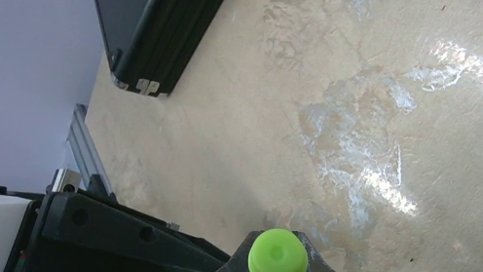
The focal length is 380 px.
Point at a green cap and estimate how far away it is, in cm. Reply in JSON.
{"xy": [278, 258], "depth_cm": 8.2}
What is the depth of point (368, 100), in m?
0.23
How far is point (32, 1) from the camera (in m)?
0.56
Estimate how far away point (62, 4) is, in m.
0.58
